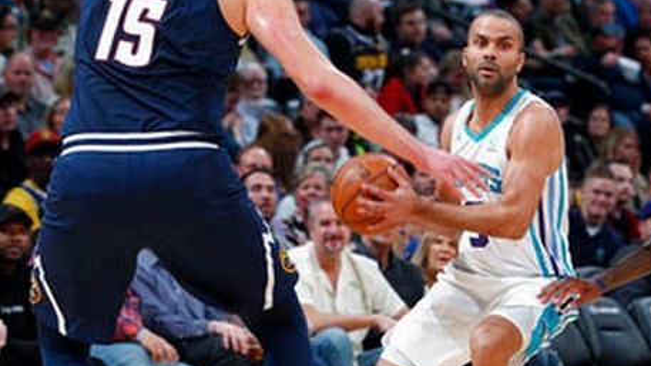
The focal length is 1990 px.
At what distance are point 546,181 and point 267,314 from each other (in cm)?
214

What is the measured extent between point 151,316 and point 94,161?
5.55 metres

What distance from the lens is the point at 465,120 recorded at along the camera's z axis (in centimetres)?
846

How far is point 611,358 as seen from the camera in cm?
1319

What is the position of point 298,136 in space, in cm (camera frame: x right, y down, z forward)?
(-19, -33, 1398)

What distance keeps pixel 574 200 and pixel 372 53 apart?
210cm

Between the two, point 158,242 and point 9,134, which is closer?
point 158,242

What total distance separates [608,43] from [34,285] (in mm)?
12292

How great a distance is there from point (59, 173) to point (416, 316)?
94.8 inches

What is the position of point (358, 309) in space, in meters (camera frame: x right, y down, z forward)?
(0.20, 0.77, 12.01)

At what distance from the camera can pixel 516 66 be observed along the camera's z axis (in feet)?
27.3

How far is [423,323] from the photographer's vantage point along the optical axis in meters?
8.16

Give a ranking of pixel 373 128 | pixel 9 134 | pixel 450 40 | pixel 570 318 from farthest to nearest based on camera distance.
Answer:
1. pixel 450 40
2. pixel 9 134
3. pixel 570 318
4. pixel 373 128

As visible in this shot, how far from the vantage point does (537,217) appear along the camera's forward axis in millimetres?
8294

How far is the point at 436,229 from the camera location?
761 cm

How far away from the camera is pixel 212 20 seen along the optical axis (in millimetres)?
6111

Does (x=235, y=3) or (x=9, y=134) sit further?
(x=9, y=134)

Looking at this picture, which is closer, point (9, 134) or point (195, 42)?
point (195, 42)

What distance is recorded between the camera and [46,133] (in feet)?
41.9

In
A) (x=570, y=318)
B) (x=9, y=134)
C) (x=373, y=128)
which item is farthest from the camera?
(x=9, y=134)

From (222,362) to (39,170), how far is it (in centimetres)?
163

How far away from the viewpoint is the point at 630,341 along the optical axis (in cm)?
1334

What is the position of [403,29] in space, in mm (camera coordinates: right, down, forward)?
(645, -1266, 16360)
